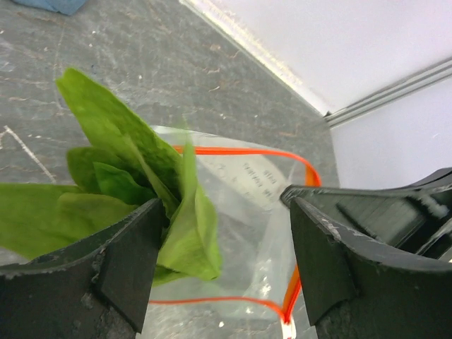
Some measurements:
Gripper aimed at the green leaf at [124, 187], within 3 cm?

Nope

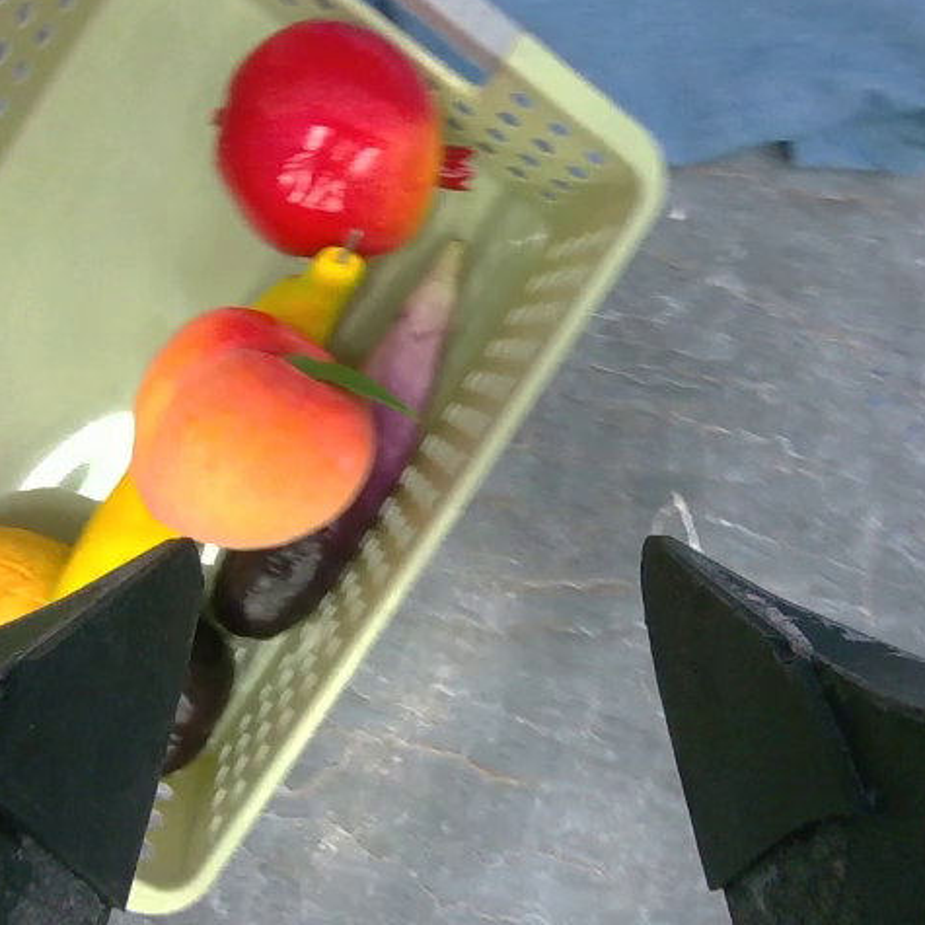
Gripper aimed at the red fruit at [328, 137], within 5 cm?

Yep

